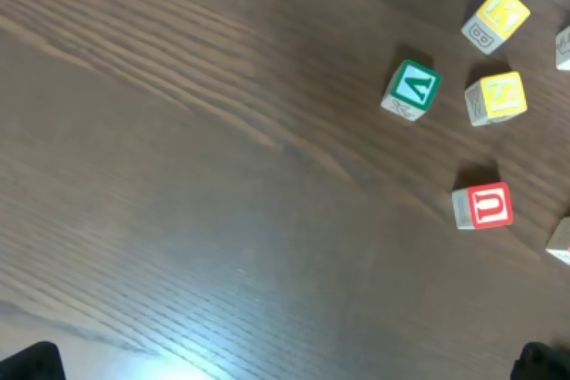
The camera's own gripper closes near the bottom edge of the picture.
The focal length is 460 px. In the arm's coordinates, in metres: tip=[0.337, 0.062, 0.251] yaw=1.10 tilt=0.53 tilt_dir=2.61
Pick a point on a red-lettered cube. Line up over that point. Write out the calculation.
Red-lettered cube: pixel (482, 204)
Where the gripper would land: (270, 275)
Offset right in the image ≈ 0.150 m
Offset up in the image ≈ 0.053 m
Image right, in the arm's axes = (cos(yaw), sin(yaw)) = (cos(1.10), sin(1.10)) = (0.454, 0.891)
Image up, in the arm's axes = (-sin(yaw), cos(yaw)) = (-0.891, 0.454)
Move = offset right × image right + offset up × image up = 0.150 × (0.454, 0.891) + 0.053 × (-0.891, 0.454) = (0.021, 0.158) m
Target = tip + move = (0.337, 0.062) + (0.021, 0.158) = (0.358, 0.220) m
Distance to move = √(0.021² + 0.158²) = 0.159 m
Lined up to begin with (within 0.02 m)? 0.159 ≥ 0.02, so no
